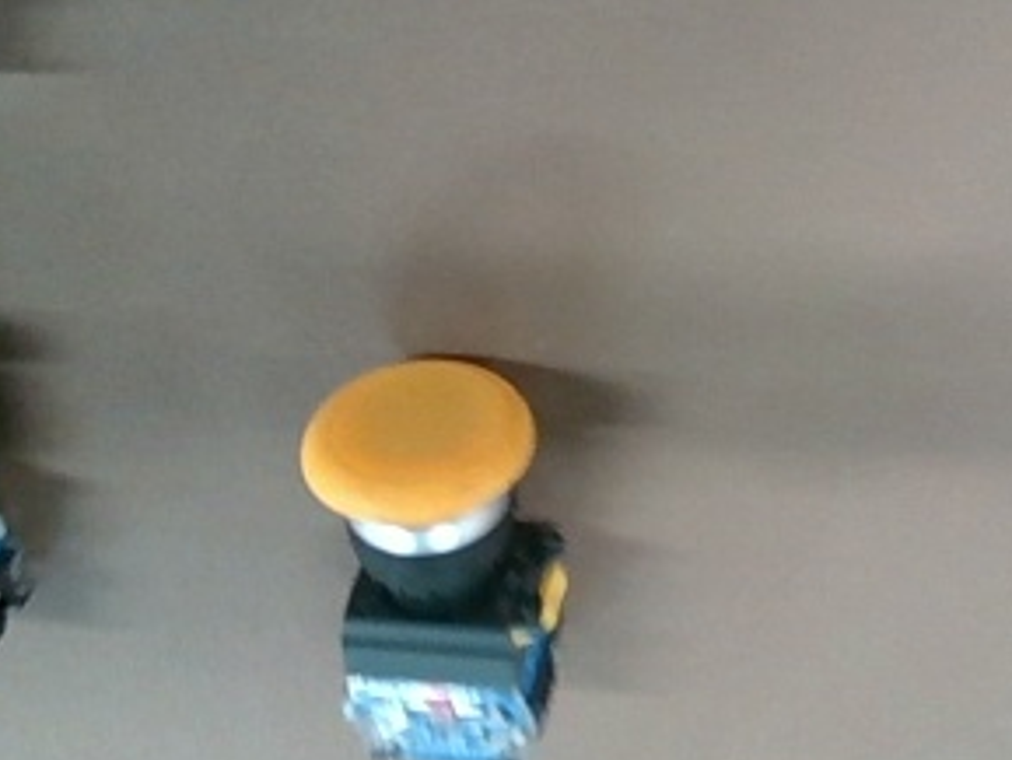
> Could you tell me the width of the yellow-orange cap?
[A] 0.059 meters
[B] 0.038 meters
[B] 0.038 meters
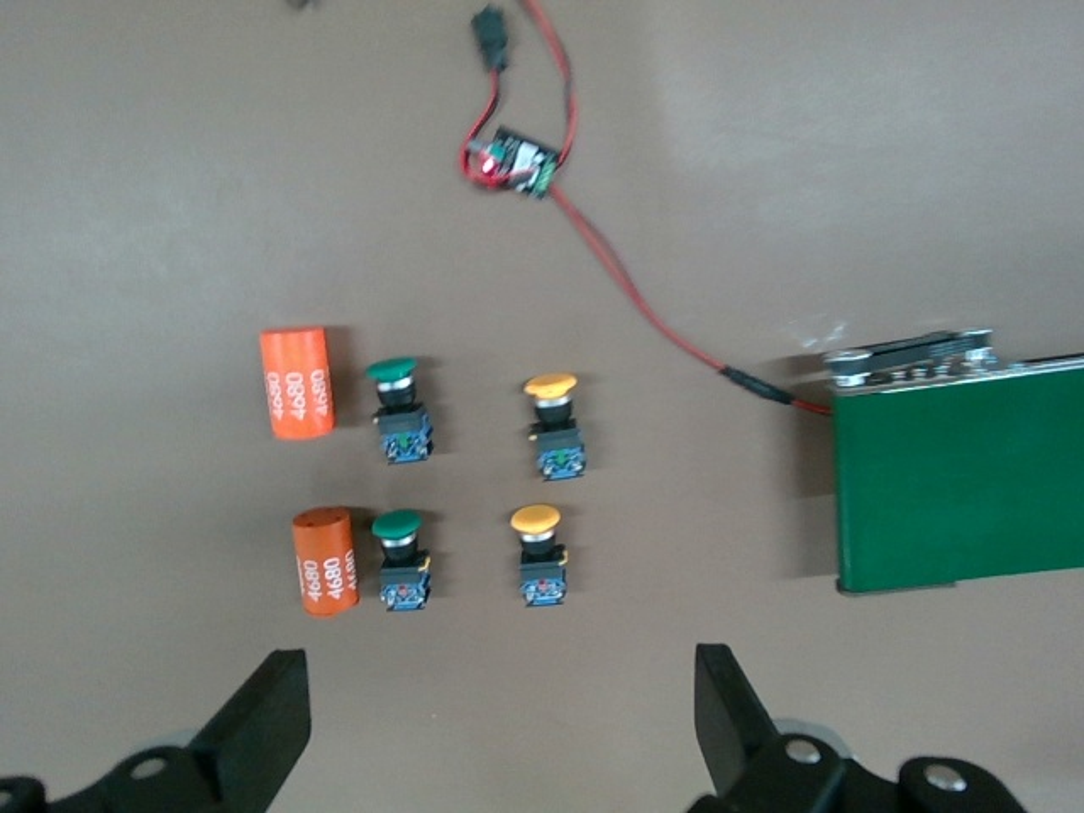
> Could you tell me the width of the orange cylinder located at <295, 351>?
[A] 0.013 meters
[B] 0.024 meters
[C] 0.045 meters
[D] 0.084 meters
[C] 0.045 meters
